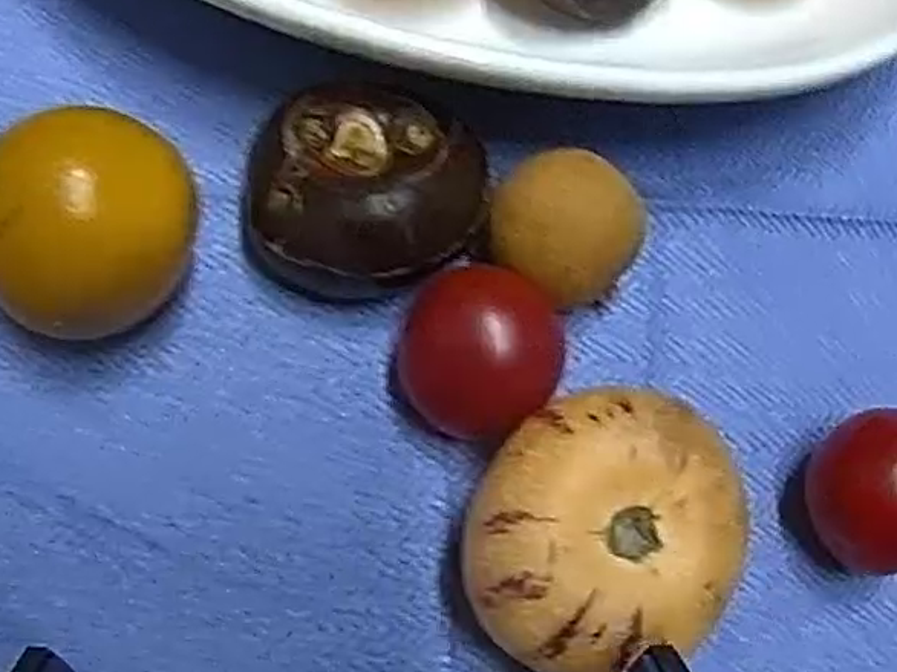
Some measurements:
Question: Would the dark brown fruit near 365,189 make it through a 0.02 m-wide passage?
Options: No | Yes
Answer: No

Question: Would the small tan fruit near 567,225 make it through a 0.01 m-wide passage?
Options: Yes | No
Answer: No

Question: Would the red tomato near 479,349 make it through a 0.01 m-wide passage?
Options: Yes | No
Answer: No

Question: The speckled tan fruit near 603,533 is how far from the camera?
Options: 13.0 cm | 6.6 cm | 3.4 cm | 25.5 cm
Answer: 13.0 cm

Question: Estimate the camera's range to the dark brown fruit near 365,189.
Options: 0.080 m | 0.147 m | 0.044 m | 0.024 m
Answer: 0.147 m

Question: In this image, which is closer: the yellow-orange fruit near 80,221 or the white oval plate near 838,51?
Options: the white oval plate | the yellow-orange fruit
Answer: the yellow-orange fruit

